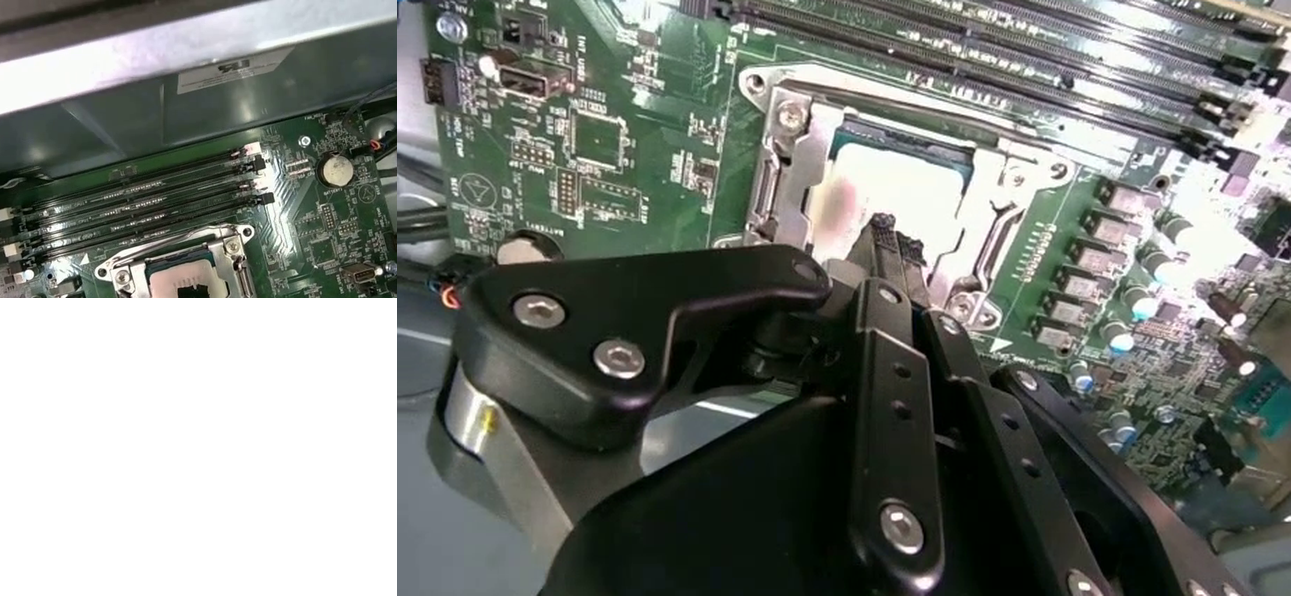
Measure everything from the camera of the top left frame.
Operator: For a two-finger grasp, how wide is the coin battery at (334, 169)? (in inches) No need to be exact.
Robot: around 1 in
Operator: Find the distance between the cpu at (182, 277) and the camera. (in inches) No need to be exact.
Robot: around 7 in
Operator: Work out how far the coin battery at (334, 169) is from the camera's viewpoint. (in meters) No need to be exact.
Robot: around 0.19 m
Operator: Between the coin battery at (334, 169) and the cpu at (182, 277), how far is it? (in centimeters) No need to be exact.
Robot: around 12 cm
